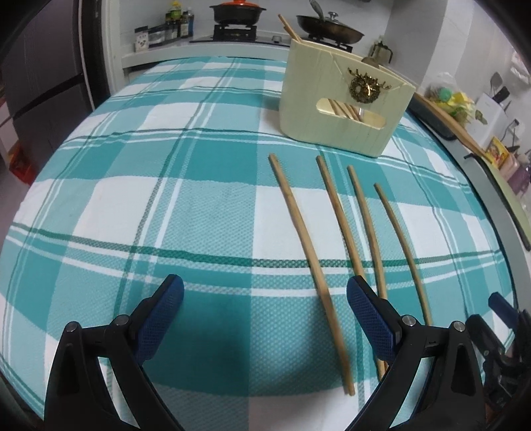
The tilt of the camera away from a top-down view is 37°.
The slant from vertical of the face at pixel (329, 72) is 1°.
